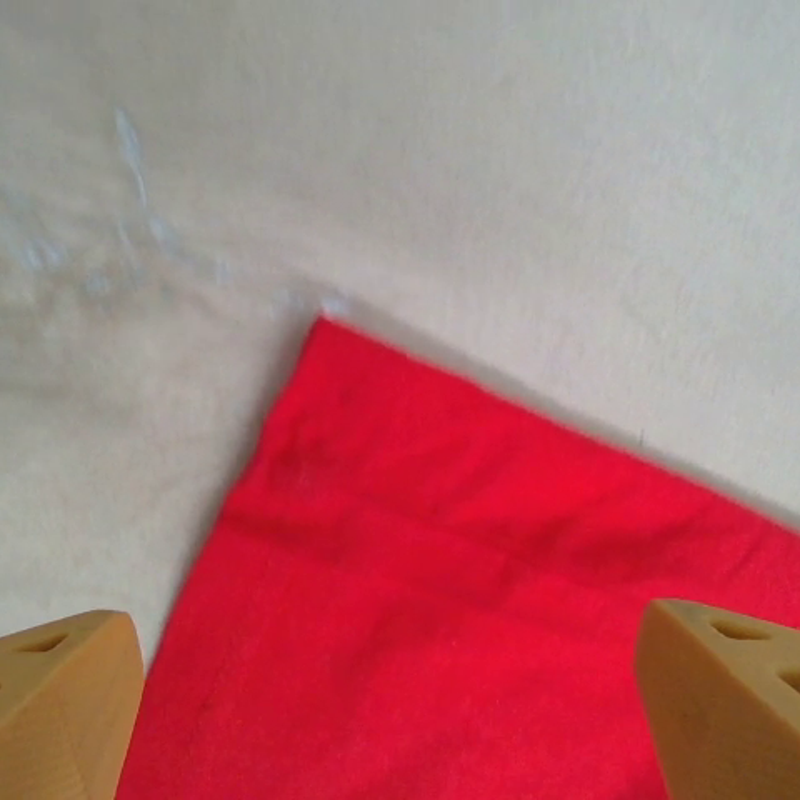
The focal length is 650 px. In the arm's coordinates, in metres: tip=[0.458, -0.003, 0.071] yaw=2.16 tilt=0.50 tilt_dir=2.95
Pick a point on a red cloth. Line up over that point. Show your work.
Red cloth: pixel (425, 575)
Spot straight below the gripper: (299, 531)
Gap right in the picture ~ 0.030 m
Gap up in the picture ~ -0.014 m
Picture right, in the arm's axes = (cos(yaw), sin(yaw)) = (cos(2.16), sin(2.16)) = (-0.556, 0.831)
Picture up, in the arm's axes = (-sin(yaw), cos(yaw)) = (-0.831, -0.556)
Move = gap right * picture right + gap up * picture up = 0.030 * (-0.556, 0.831) + (-0.014) * (-0.831, -0.556) = (-0.005, 0.033) m
Target = tip + move = (0.458, -0.003) + (-0.005, 0.033) = (0.453, 0.030) m
Length of the move = sqrt((-0.005)**2 + 0.033**2) = 0.033 m
Lined up before the move (within 0.02 m)? 0.033 >= 0.02, so no
